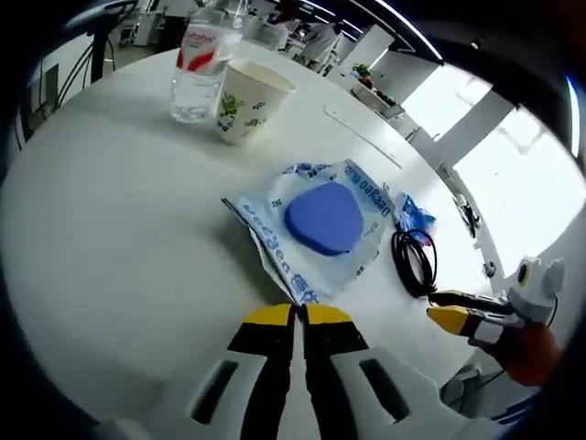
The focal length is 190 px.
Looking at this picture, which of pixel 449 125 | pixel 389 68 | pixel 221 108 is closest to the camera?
pixel 221 108

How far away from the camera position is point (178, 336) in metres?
0.084

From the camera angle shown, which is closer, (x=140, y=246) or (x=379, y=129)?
(x=140, y=246)

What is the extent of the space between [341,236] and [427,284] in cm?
18.8

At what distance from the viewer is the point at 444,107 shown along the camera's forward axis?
7.889ft

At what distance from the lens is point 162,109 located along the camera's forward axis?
6.43 inches

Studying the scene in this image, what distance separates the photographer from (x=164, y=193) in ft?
0.411

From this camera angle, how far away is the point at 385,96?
277.5cm

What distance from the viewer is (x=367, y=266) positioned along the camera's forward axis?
202mm

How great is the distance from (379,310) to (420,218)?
0.244 m

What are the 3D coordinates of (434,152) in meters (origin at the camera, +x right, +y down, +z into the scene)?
(1.312, -0.637, 1.449)

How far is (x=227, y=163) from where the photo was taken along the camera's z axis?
17.5 centimetres

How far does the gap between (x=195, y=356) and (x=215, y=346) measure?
1.6cm

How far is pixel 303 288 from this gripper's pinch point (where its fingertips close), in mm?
13

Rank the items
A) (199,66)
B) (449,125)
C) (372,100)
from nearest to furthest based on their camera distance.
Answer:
(199,66), (449,125), (372,100)

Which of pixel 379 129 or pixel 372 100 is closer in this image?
pixel 379 129

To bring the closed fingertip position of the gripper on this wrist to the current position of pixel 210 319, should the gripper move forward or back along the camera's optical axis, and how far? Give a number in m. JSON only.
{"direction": "back", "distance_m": 0.023}

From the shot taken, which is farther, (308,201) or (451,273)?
(451,273)

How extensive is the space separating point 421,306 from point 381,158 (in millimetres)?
360

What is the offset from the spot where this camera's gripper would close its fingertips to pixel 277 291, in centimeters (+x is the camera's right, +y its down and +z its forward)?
(-1.3, 0.3, 1.2)

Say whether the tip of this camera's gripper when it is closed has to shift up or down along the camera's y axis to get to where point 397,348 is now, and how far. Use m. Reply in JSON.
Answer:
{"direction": "down", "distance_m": 0.096}

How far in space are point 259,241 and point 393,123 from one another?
370.7cm

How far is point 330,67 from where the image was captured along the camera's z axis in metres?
2.305

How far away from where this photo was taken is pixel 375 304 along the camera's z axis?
0.586 feet

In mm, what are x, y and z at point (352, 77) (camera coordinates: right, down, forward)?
(874, -2312, 2459)

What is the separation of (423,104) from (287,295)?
4536 mm

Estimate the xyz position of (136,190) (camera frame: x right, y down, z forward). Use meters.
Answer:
(-0.129, -0.023, 0.112)
